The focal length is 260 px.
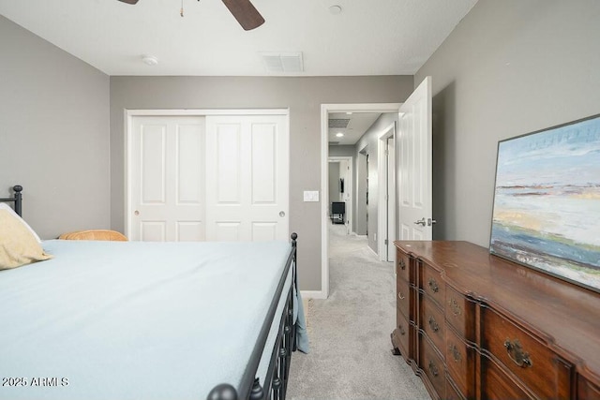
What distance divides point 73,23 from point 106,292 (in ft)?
7.42

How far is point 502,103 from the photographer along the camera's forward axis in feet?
5.04

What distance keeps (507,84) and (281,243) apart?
67.9 inches

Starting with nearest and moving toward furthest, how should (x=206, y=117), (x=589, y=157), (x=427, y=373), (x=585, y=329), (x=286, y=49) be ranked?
1. (x=585, y=329)
2. (x=589, y=157)
3. (x=427, y=373)
4. (x=286, y=49)
5. (x=206, y=117)

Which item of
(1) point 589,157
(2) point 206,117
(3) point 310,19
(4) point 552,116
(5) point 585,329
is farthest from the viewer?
(2) point 206,117

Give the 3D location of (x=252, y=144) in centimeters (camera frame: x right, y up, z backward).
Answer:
(-54, 64, -294)

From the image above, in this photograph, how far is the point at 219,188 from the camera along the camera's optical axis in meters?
2.96

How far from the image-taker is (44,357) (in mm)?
590

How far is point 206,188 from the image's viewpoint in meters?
2.93

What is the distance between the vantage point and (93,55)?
8.08 ft

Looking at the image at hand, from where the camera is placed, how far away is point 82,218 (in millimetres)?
2611

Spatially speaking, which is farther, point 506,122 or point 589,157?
point 506,122

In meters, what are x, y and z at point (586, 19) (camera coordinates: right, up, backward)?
(1.19, 0.75, -1.06)

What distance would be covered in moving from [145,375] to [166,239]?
9.13ft

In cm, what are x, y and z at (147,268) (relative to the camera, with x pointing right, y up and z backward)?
(-77, -35, -130)

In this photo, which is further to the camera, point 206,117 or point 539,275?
point 206,117

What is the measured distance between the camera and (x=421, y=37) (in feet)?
7.09

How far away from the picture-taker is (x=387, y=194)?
4352 millimetres

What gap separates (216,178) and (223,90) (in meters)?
0.99

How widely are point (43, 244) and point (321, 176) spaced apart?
237cm

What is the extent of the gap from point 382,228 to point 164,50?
12.6 feet

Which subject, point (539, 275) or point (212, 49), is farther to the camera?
point (212, 49)

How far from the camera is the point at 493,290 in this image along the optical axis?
950 mm
